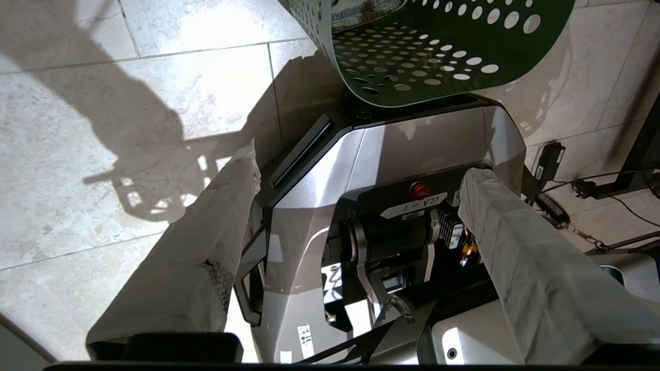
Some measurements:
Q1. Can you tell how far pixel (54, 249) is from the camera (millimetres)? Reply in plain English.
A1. Estimated at 650mm.

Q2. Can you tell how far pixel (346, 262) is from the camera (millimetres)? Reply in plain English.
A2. Estimated at 622mm.

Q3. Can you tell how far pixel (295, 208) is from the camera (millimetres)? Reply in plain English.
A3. Estimated at 473mm.

